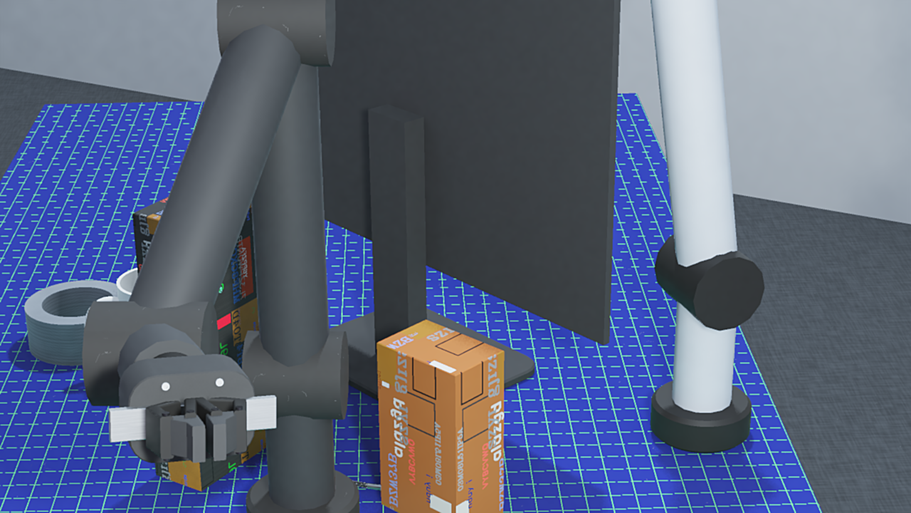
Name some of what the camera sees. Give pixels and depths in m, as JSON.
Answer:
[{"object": "box", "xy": [440, 422], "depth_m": 1.429}]

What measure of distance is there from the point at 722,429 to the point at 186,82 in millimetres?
3852

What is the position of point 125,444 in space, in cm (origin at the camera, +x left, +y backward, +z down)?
(31.8, -162.4, 18.1)

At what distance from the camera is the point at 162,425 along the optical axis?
3.340ft

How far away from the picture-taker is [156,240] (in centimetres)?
121.0

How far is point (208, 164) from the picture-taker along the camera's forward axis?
1.222 m

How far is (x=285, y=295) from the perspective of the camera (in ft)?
4.483

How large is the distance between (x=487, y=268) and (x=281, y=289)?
322 millimetres

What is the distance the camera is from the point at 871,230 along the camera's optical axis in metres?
4.247

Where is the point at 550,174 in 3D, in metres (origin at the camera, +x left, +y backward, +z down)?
(-0.086, -1.532, -0.074)

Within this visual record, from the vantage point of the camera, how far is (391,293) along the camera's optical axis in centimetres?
172.2

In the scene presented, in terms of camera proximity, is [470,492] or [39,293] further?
[39,293]

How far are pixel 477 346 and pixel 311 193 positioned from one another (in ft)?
0.699

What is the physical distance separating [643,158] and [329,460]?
39.74 inches

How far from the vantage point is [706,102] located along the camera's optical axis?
1469mm

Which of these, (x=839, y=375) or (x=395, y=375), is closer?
(x=395, y=375)

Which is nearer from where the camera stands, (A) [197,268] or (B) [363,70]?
(A) [197,268]

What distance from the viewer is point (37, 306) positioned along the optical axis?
5.901 ft
